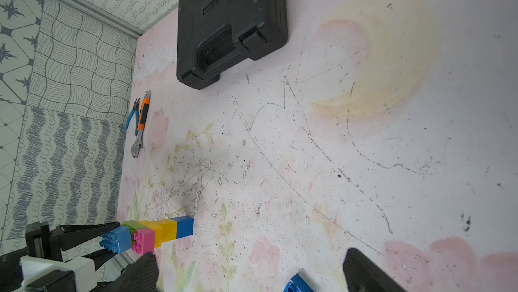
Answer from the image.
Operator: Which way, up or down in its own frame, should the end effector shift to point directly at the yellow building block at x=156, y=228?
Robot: Move the gripper down.
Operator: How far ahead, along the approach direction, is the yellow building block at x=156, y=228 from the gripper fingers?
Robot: About 0.187 meters.
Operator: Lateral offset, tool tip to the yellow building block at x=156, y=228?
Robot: 0.164 meters left, more or less.
